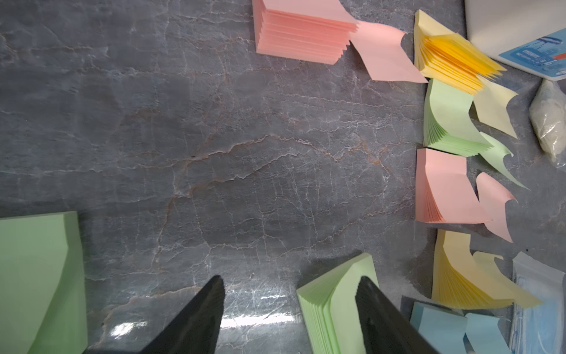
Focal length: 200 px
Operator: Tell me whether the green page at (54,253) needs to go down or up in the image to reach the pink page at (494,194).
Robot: up
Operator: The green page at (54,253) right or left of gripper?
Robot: left
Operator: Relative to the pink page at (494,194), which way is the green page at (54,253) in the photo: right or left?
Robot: left
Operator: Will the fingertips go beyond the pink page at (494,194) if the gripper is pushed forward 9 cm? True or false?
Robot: False
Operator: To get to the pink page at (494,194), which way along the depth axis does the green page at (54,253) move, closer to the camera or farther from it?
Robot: farther
